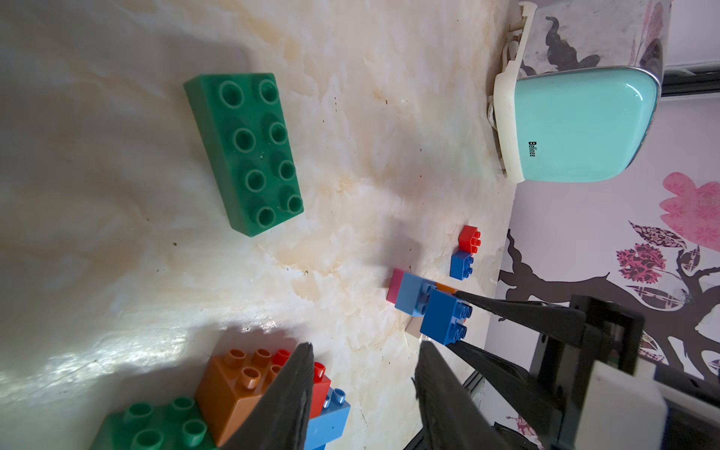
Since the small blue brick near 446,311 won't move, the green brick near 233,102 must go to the right in the image to meet it.
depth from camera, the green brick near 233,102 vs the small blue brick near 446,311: closer
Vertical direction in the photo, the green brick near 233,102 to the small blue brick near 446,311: down.
